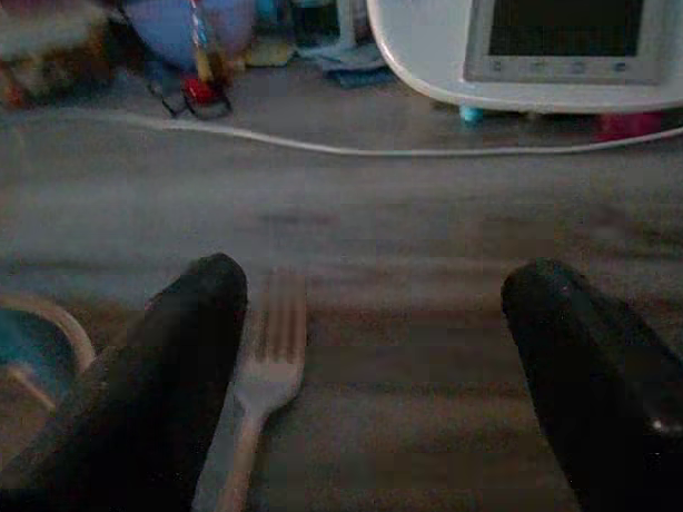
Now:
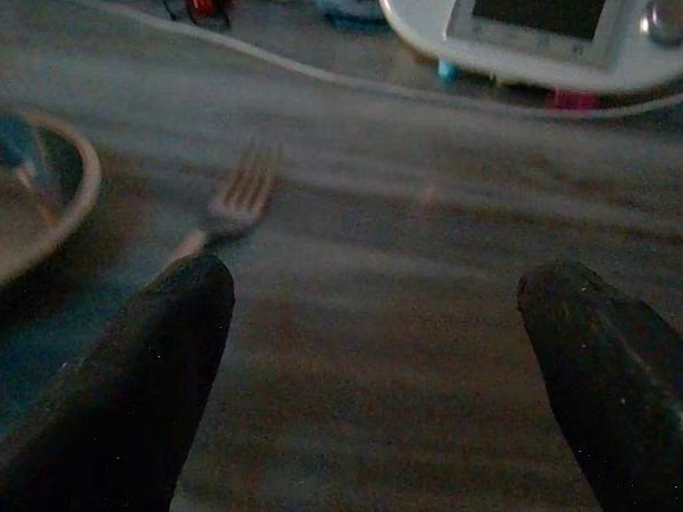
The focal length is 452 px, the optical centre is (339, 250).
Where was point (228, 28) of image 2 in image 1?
[230, 111]
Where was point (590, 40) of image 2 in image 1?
[633, 55]
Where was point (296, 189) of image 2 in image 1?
[334, 318]
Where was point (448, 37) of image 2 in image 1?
[466, 80]
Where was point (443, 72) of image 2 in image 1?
[467, 118]
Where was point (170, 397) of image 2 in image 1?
on the gripper
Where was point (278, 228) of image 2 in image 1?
[323, 384]
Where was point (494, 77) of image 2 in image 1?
[527, 113]
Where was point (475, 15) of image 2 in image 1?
[492, 50]
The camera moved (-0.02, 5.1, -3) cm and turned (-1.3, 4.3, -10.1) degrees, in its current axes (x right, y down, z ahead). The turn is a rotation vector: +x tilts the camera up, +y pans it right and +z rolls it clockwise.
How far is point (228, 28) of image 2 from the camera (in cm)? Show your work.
Same point in image 1: (230, 111)
Lens distortion: small
With the camera's turn undone = (230, 111) rotated by (1.3, -4.3, 10.1) degrees = (221, 76)
Parallax in y = 76 - 28 = 48 px
Pixels from centre = 76 - 250 = -174 px
Depth = (focal length * move down - pixels from centre * move ahead) / parallax = (452 * 5.1 - (-174) * (-3)) / 48 = (2305.2 - 522) / 48 = 1783.2 / 48 = 37.1 cm
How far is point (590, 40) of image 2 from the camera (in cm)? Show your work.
Same point in image 1: (633, 55)
Lens distortion: small
With the camera's turn undone = (633, 55) rotated by (1.3, -4.3, 10.1) degrees = (618, 102)
Parallax in y = 102 - 40 = 62 px
Pixels from centre = 102 - 250 = -148 px
Depth = (focal length * move down - pixels from centre * move ahead) / parallax = (452 * 5.1 - (-148) * (-3)) / 62 = (2305.2 - 444) / 62 = 1861.2 / 62 = 30.0 cm
